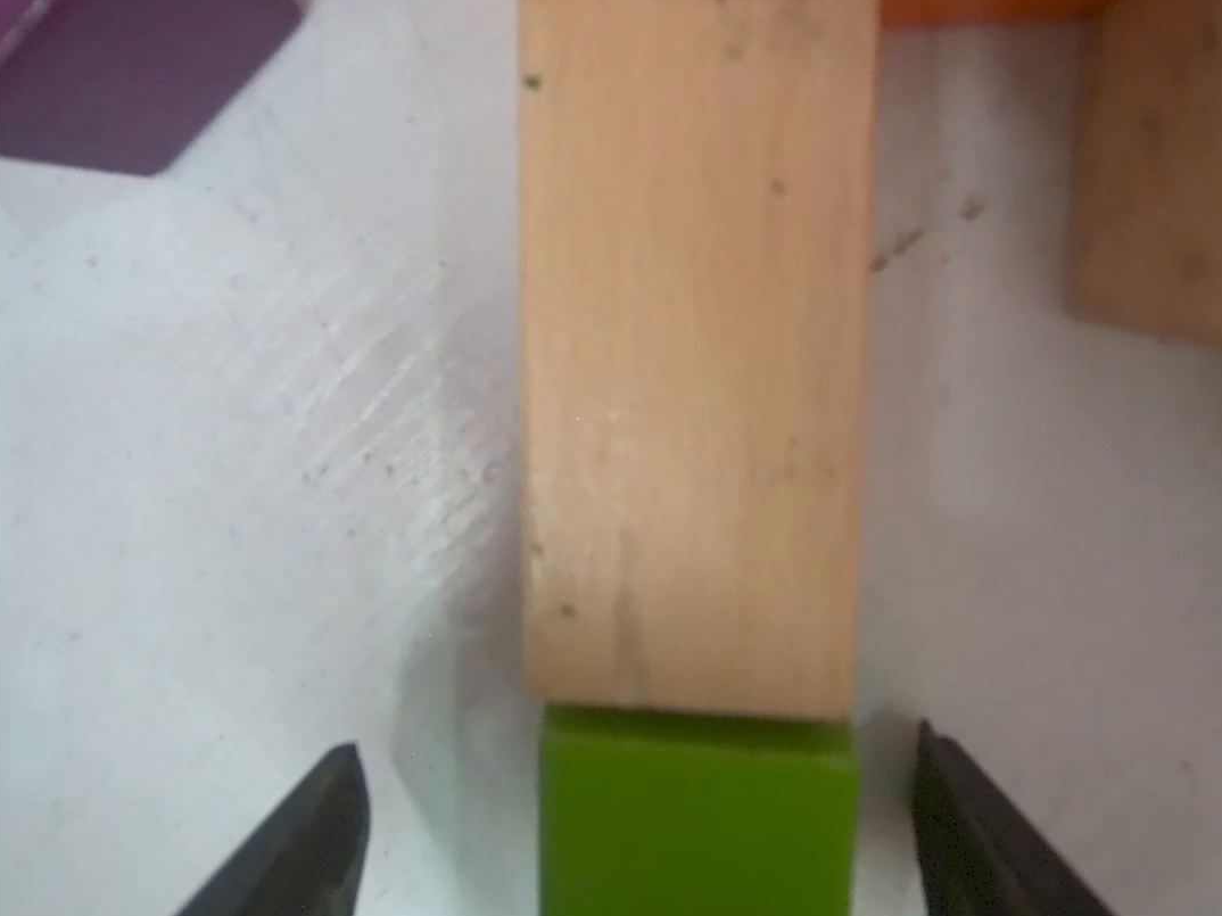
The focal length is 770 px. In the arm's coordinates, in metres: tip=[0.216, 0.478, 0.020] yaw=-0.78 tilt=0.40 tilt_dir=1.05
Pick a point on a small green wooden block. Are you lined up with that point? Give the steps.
Small green wooden block: pixel (695, 813)
Going straight down, the gripper lands at: (656, 786)
Offset right in the picture ≈ 0.006 m
Offset up in the picture ≈ 0.014 m (as if seen from straight overhead; perspective puts the point's pixel below the landing spot)
Picture right, in the arm's axes = (cos(yaw), sin(yaw)) = (cos(-0.78), sin(-0.78)) = (0.711, -0.703)
Picture up, in the arm's axes = (-sin(yaw), cos(yaw)) = (0.703, 0.711)
Move = offset right * picture right + offset up * picture up = 0.006 * (0.711, -0.703) + 0.014 * (0.703, 0.711) = (0.014, 0.006) m
Goal = tip + move = (0.216, 0.478) + (0.014, 0.006) = (0.230, 0.484) m
Distance to move = sqrt(0.014^2 + 0.006^2) = 0.015 m
Lined up (within 0.02 m)? 0.015 < 0.02, so yes
